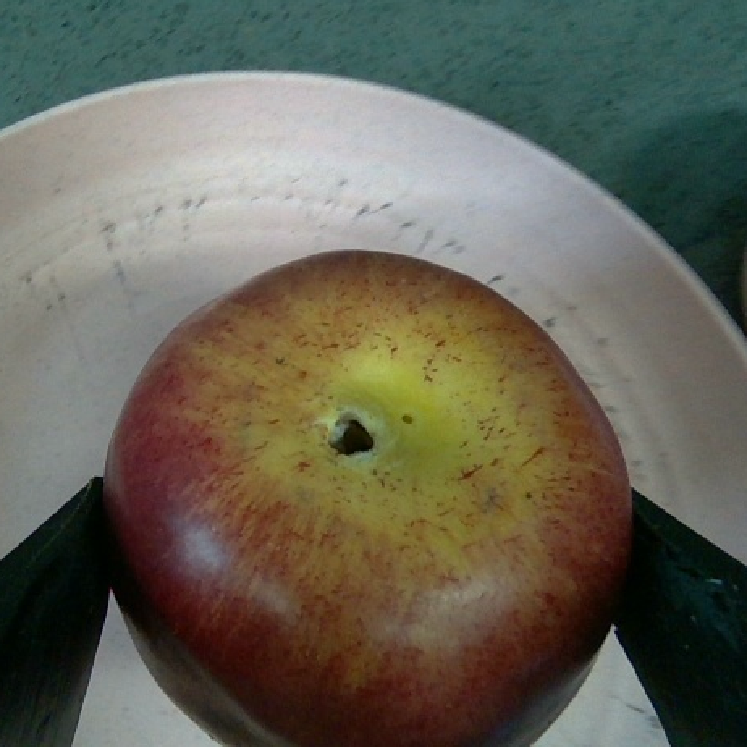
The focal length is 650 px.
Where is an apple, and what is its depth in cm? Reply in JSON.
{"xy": [366, 492], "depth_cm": 7.2}
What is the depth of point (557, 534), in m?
0.074
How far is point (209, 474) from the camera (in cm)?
7.5
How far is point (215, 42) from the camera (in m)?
0.208
